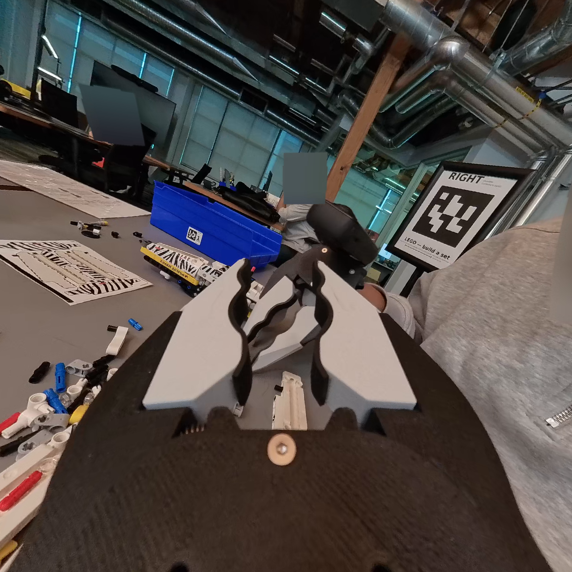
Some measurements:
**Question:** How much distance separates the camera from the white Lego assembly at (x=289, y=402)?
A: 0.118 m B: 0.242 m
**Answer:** B

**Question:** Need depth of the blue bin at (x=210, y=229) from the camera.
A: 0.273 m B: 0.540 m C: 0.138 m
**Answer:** B

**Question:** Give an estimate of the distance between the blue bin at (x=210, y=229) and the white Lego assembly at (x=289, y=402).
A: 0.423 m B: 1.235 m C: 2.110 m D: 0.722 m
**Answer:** A

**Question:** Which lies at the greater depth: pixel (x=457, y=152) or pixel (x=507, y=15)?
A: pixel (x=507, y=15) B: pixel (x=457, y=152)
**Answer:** B

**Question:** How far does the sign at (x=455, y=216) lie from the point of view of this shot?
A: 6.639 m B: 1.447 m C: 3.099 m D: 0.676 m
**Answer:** D

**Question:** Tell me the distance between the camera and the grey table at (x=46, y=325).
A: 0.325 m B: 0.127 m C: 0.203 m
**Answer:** C

